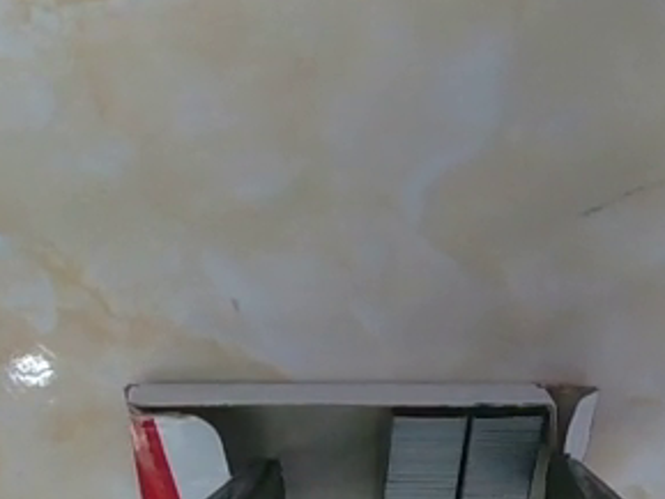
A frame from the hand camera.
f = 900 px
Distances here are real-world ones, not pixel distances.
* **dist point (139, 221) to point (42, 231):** 0.014 m
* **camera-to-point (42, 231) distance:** 0.136 m
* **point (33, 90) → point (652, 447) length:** 0.116 m
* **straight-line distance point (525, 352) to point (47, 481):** 0.082 m
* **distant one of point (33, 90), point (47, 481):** Point (47, 481)
